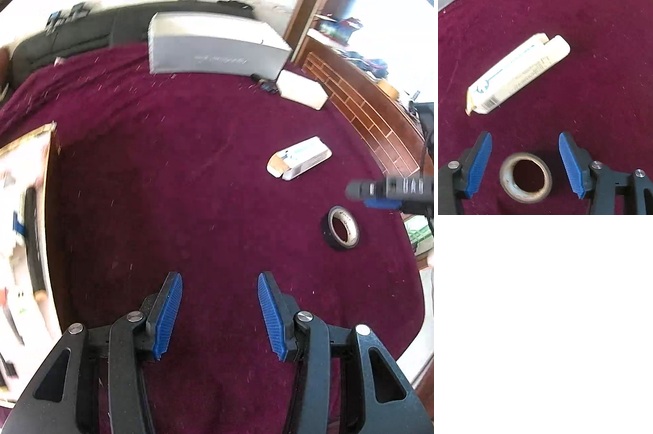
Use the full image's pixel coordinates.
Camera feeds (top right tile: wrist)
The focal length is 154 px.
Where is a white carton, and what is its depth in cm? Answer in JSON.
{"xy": [516, 75], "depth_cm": 16.2}
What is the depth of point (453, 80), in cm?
23.5
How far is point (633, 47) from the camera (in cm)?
14.2
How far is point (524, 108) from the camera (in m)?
0.18
